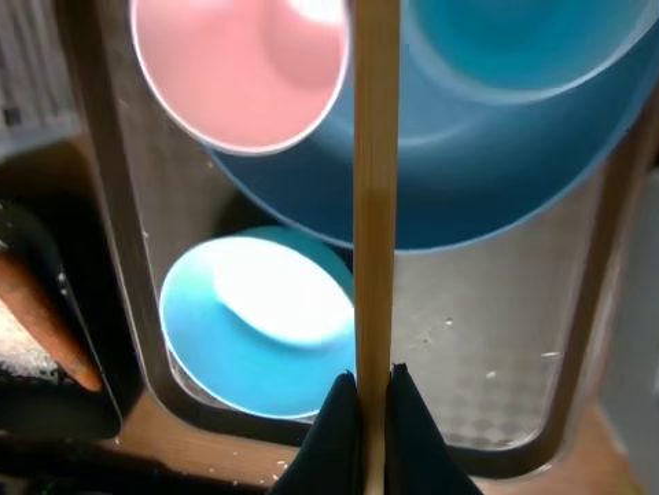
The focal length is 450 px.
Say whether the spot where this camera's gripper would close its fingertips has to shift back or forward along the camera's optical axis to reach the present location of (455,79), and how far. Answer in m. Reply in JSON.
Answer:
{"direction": "forward", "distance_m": 0.048}

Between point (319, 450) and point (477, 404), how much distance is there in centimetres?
26.1

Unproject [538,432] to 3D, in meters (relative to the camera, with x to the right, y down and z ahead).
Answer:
(0.139, 0.123, 0.286)

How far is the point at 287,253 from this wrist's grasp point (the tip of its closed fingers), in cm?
13.7

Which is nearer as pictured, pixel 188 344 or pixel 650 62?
pixel 650 62

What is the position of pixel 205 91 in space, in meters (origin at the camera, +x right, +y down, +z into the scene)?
(-0.046, -0.058, 0.169)

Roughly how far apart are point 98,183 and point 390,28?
279 mm

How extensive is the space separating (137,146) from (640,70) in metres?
0.26

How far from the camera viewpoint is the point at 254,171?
0.724 feet

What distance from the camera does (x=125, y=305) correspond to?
12.46 inches

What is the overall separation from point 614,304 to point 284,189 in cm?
18.5

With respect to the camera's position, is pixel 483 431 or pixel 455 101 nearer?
pixel 455 101

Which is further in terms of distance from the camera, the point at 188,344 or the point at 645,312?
the point at 188,344

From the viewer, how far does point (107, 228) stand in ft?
0.98

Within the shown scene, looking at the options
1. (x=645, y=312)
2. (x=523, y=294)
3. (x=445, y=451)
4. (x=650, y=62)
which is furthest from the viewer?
(x=523, y=294)

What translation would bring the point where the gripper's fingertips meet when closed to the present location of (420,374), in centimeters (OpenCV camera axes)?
(5.4, 5.0, 19.8)

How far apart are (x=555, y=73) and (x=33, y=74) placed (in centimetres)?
24.0

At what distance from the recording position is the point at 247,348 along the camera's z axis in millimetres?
304

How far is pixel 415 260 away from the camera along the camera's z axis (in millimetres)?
261

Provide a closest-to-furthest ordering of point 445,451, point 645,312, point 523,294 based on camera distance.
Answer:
point 445,451 → point 645,312 → point 523,294

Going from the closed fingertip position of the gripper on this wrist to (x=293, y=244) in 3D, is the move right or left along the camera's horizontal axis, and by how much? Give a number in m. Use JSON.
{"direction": "left", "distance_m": 0.025}

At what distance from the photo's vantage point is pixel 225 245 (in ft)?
0.77

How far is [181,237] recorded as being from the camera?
0.30 m

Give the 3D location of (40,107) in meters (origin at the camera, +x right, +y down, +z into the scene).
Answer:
(-0.146, -0.071, 0.236)

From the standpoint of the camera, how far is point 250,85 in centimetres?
19.1

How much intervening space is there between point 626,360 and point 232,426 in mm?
273

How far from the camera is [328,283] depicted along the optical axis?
0.23 meters
